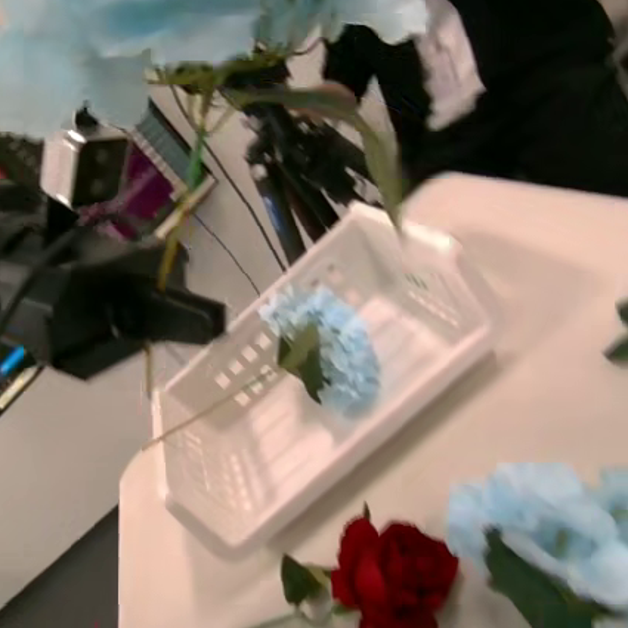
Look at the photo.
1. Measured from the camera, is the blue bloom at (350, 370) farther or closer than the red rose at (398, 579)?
farther
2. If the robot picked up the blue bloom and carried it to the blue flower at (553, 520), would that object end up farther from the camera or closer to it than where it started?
closer
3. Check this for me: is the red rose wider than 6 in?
Nope
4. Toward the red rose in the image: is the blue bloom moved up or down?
down
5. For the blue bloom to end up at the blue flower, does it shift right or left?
right
